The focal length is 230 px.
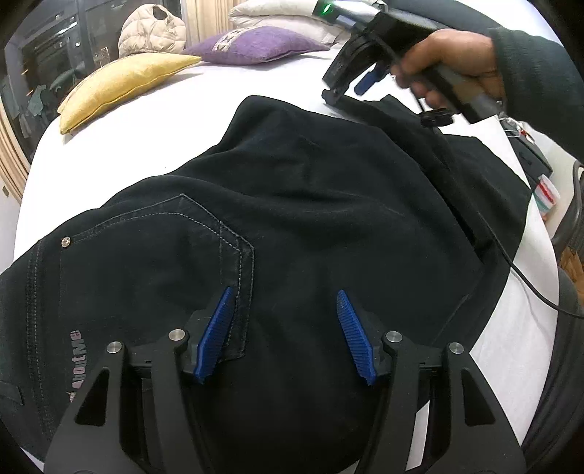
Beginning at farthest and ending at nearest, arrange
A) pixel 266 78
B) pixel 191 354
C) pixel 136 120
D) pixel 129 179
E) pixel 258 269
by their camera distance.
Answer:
1. pixel 266 78
2. pixel 136 120
3. pixel 129 179
4. pixel 258 269
5. pixel 191 354

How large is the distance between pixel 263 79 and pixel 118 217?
50.5 cm

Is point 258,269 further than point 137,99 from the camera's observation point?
No

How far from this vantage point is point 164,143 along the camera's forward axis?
284 millimetres

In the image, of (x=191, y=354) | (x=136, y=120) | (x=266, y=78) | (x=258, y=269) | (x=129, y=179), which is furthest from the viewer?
(x=266, y=78)

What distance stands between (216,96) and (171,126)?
142 millimetres

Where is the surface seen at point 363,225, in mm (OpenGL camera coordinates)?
(49, 6, -138)

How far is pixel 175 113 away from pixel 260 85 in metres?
0.204

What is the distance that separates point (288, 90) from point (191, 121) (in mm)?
222

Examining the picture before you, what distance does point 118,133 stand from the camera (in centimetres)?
32.1

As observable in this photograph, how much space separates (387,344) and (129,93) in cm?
69.7

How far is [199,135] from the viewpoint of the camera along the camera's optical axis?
0.965ft

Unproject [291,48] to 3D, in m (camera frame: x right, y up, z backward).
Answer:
(0.018, 0.648, -0.591)

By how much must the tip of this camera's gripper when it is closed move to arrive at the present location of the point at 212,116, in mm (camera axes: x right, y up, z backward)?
(-124, 233, -200)

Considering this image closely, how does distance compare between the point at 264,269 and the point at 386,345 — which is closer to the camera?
the point at 386,345

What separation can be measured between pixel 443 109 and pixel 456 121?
0.448m

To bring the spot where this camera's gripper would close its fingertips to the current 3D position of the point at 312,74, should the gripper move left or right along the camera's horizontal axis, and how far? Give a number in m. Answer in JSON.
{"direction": "right", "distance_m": 0.073}

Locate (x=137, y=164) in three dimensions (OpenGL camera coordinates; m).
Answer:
(-0.209, 0.097, -0.256)

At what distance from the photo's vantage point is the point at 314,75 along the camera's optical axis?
0.504 metres

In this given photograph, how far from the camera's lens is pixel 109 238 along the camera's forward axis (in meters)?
0.116

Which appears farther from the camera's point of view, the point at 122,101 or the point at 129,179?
the point at 122,101

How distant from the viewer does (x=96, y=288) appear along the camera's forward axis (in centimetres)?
10.1

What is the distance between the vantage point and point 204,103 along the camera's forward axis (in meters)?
0.372

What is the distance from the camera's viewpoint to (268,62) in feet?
1.944

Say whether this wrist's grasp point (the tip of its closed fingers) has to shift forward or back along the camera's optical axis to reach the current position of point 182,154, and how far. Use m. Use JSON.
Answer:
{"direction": "forward", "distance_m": 0.133}

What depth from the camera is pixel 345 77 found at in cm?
21.6

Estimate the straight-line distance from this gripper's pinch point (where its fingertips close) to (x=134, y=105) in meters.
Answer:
0.600
